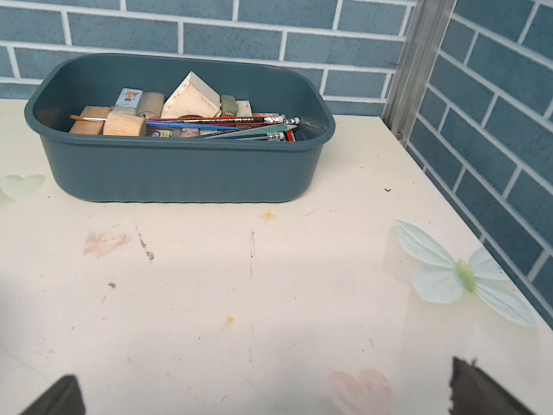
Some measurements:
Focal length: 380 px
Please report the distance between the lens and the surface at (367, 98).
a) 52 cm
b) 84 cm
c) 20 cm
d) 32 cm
a
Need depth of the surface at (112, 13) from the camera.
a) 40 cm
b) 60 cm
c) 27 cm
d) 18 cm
a
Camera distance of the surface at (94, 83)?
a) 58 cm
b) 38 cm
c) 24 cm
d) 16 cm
b
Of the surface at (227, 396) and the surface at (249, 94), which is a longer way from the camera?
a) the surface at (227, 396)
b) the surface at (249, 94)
b
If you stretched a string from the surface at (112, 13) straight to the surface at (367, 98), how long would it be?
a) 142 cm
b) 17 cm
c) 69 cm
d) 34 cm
d
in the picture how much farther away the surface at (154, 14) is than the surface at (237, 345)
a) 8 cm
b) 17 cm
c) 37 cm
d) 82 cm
b
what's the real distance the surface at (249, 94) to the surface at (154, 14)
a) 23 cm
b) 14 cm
b
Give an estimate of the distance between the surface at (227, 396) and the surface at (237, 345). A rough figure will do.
3 cm.
